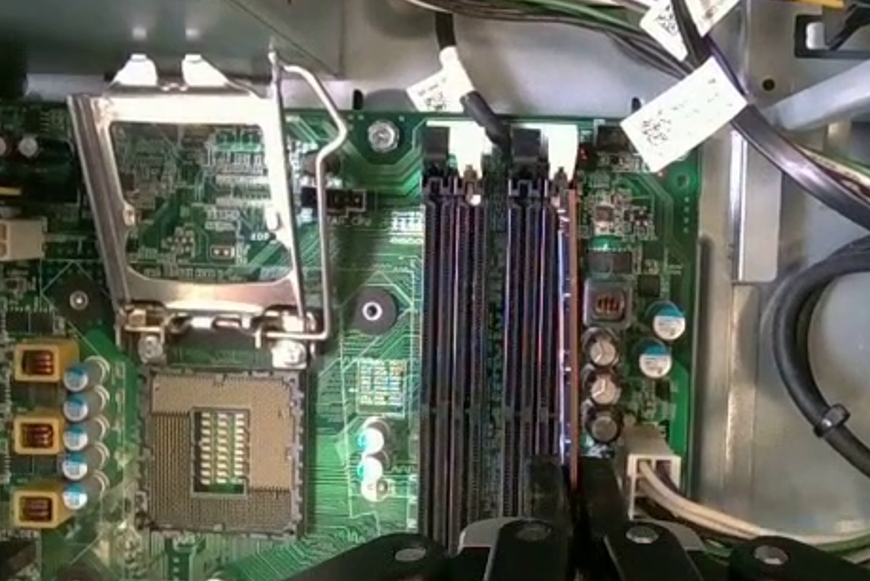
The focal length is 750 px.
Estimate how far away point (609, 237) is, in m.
0.19
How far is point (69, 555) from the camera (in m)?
0.19
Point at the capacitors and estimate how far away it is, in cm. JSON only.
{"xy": [602, 354], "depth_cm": 17.6}
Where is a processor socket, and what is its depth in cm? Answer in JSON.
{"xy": [218, 449], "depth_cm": 18.9}
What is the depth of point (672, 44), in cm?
15.9
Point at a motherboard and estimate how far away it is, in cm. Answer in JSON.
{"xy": [252, 545], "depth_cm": 19.0}
